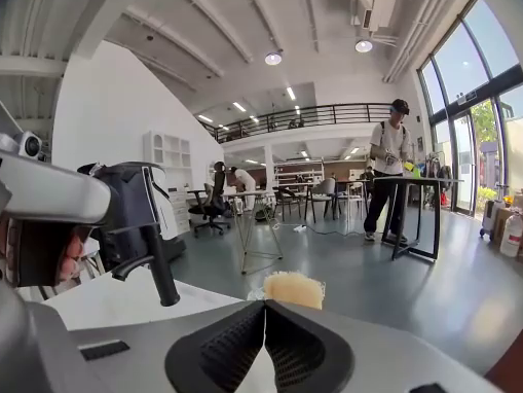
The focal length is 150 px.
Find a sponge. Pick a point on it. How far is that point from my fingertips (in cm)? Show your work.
Where the fingertips would meet: at (255, 292), depth ~ 10.7 cm
Sponge: at (293, 287), depth ~ 16.9 cm
Forward = object depth - fingertip depth = 16.9 - 10.7 = 6.2 cm
Right of the fingertips ~ 3.9 cm
Down from the fingertips ~ 2.5 cm
Total distance = sqrt(forward**2 + right**2 + down**2) = sqrt(6.2**2 + 3.9**2 + 2.5**2) = 7.7 cm
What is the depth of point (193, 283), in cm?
116.8
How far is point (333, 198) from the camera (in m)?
2.734
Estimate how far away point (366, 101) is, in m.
4.244
